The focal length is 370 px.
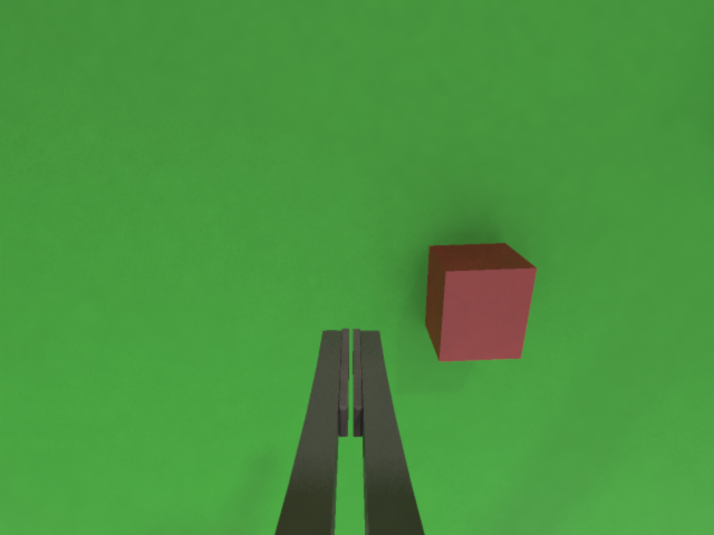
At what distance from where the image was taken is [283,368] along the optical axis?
23.4cm

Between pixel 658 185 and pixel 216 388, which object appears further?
pixel 216 388

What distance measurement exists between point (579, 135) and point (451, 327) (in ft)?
0.38

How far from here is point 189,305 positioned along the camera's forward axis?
21.4cm

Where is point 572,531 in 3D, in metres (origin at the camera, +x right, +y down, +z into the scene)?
(0.182, 0.222, 0.307)

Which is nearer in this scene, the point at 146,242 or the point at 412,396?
the point at 146,242

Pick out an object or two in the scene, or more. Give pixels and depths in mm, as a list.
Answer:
- block (478, 301): 177 mm

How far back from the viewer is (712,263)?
0.704 feet

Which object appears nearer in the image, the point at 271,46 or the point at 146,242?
the point at 271,46

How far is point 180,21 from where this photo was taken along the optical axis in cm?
16.1

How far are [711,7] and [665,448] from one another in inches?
11.18

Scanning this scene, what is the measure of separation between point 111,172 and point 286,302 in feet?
0.37

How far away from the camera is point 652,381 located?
24.8 centimetres

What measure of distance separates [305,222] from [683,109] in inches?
7.80

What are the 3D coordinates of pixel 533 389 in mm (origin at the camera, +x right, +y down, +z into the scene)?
(120, 83, 247)

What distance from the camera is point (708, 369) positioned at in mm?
245

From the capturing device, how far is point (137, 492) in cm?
27.3

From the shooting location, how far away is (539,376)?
0.796ft
